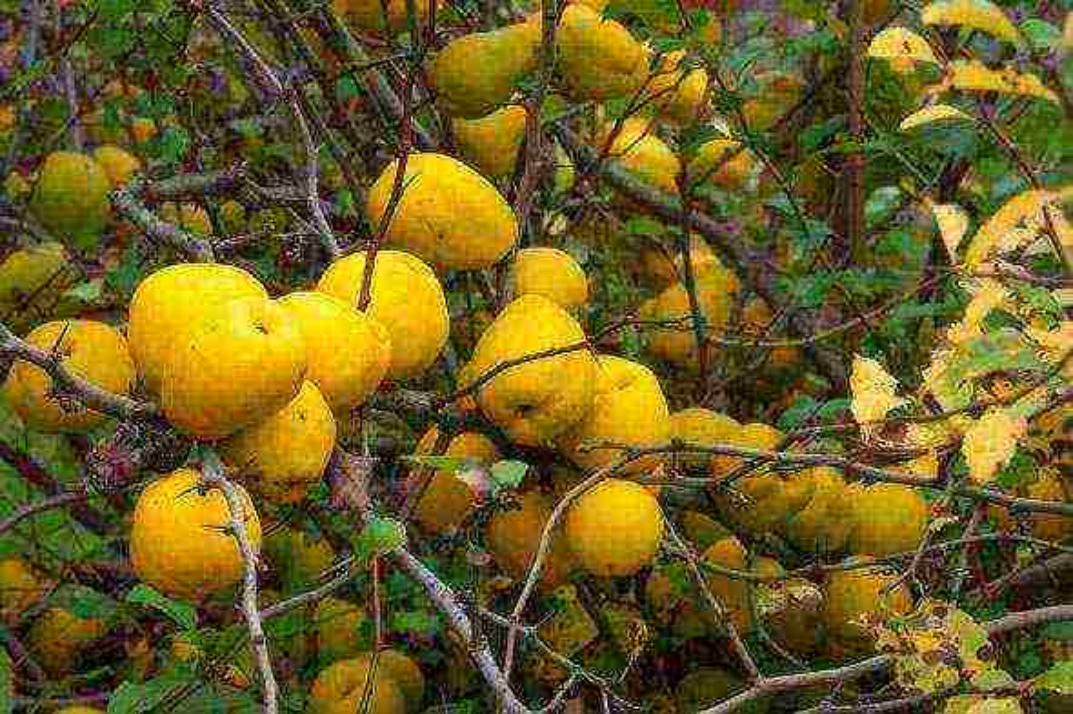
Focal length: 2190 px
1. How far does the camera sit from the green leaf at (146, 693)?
About 749 mm.
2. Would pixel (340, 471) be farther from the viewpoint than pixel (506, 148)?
No.
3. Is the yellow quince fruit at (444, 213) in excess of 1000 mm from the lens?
No.
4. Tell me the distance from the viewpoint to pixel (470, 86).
About 864 mm.
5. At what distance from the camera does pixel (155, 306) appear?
About 696 mm.
